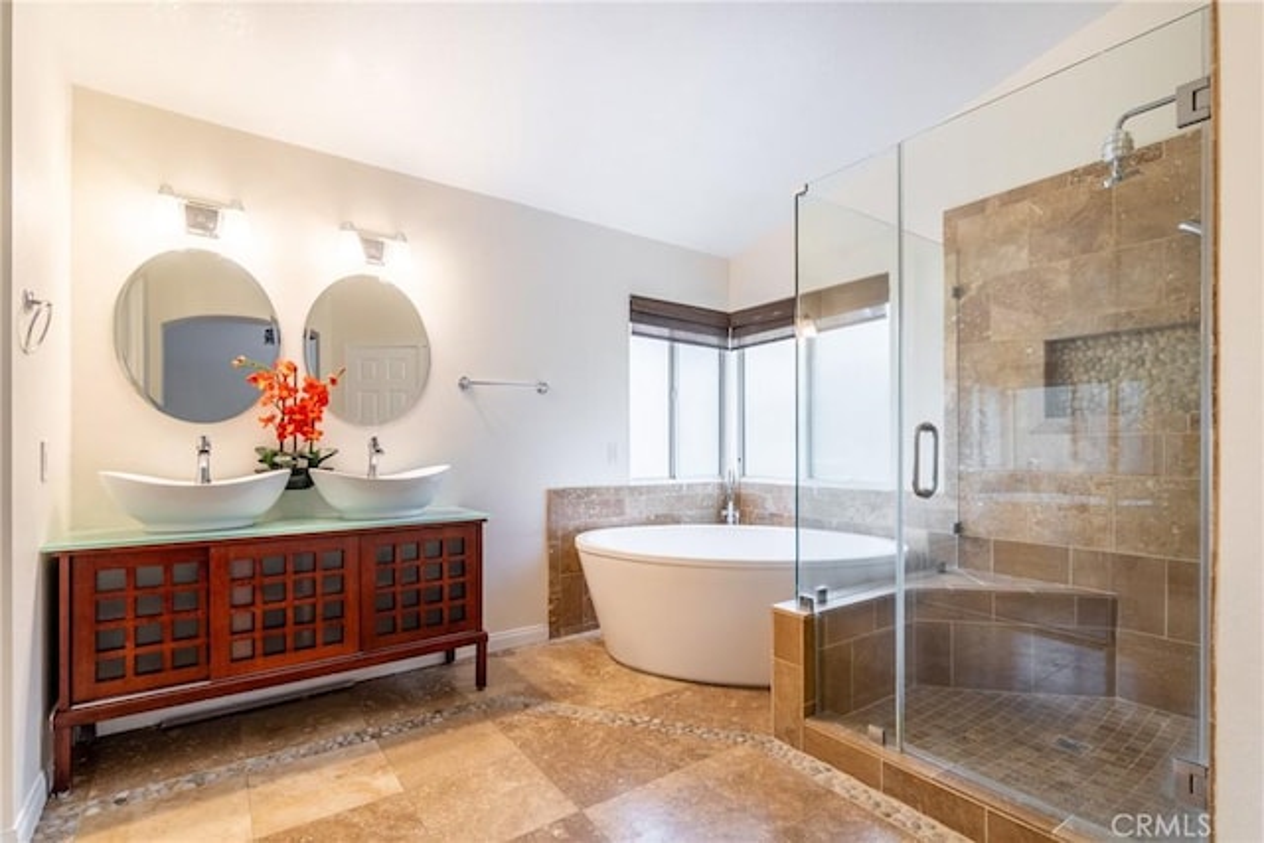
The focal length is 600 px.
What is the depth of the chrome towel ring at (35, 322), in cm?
169.7
